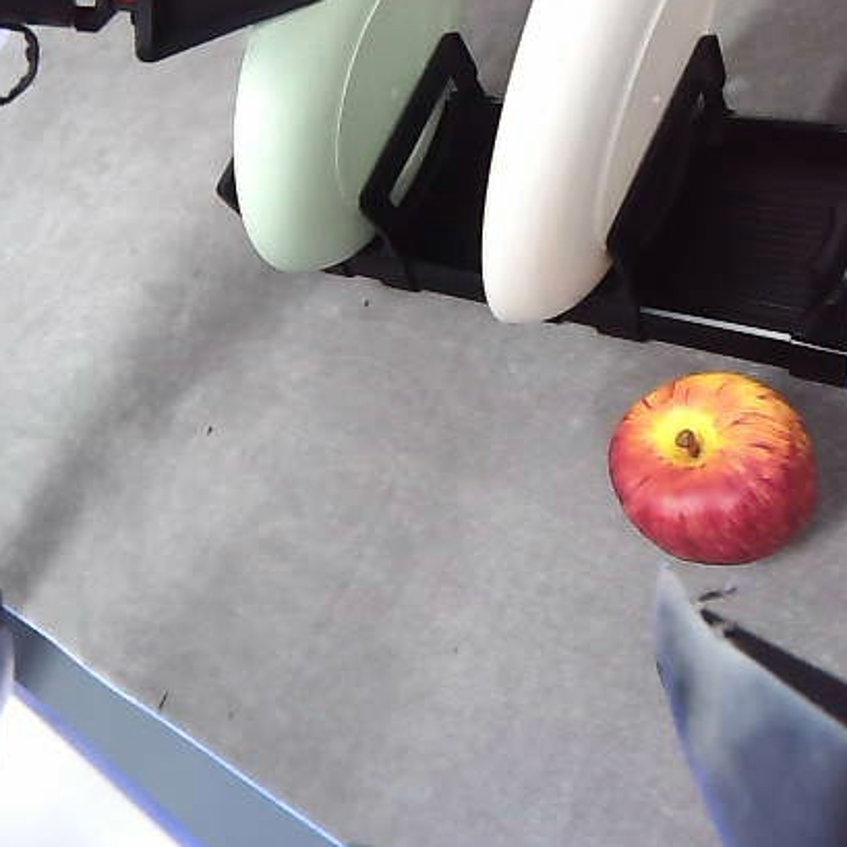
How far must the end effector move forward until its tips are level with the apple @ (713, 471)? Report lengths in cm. Still 19.4cm.
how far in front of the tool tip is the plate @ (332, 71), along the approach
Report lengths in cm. About 31.8cm along the axis.
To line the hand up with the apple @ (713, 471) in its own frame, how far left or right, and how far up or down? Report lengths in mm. It's 134mm right and 61mm down in the gripper's frame.
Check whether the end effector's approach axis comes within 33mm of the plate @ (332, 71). no
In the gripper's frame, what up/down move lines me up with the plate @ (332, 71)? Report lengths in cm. The up/down move of the end effector in its own frame that lines it up with the plate @ (332, 71) is 7.3cm up.
